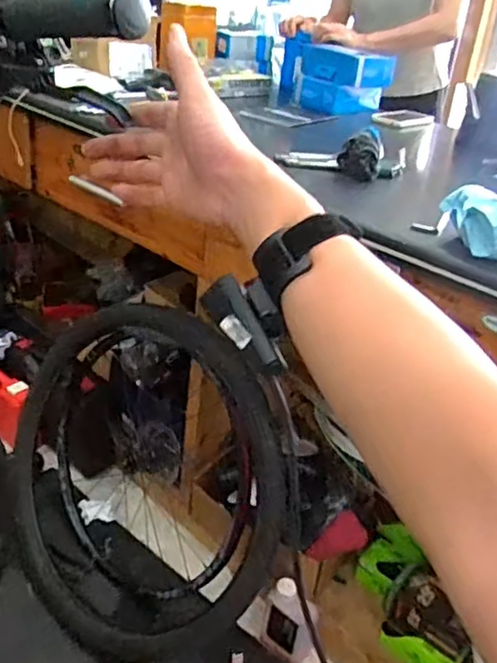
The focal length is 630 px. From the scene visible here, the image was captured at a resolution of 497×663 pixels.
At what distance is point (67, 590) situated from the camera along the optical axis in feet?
4.273

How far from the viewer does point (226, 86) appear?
150.8 cm

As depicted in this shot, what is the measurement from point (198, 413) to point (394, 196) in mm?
608

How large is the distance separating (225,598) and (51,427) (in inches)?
21.54

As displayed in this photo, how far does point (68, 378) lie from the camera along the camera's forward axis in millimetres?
1468

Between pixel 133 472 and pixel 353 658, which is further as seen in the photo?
pixel 133 472

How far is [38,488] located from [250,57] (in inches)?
48.81

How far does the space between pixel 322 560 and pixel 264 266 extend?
0.974 m

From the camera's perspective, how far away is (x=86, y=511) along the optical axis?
1471 millimetres

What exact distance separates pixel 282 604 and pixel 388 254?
73.5 centimetres

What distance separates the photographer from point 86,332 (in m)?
1.475

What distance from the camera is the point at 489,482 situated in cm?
27.7

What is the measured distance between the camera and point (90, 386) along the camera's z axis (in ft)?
4.789

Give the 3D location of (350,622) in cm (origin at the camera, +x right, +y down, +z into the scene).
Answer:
(18.8, 53.5, 121.0)

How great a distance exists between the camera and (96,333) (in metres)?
1.480

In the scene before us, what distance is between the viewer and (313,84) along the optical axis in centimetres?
151.5

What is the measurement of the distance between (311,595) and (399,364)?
41.26 inches

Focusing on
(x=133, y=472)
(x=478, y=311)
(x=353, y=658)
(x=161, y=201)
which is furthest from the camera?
(x=133, y=472)

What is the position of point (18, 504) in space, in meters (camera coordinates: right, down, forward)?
(-0.501, 0.374, 1.389)

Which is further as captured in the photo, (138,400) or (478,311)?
(138,400)

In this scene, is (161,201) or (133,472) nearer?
(161,201)

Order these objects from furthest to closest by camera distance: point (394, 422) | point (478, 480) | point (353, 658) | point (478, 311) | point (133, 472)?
point (133, 472)
point (353, 658)
point (478, 311)
point (394, 422)
point (478, 480)

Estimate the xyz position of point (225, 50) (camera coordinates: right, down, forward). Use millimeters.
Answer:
(-63, -760, 1655)
